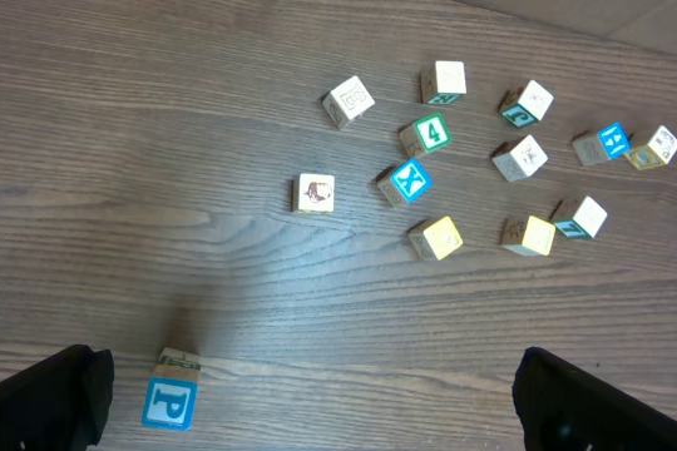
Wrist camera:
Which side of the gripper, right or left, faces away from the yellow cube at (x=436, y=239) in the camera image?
left
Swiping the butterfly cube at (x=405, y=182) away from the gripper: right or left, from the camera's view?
right
